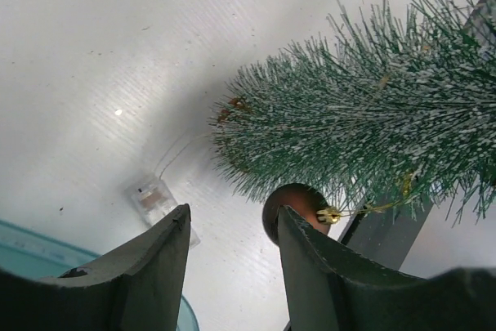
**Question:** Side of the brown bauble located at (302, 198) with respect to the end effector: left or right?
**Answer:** Right

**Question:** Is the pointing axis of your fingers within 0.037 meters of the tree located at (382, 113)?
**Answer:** No

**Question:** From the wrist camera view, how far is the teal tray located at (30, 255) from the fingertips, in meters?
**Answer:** ~0.217 meters

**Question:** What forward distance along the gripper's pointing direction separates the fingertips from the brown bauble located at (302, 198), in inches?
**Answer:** ~1.6 inches

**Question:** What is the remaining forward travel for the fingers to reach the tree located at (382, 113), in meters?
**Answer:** ~0.046 meters

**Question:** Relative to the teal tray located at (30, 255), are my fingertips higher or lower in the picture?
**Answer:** Higher

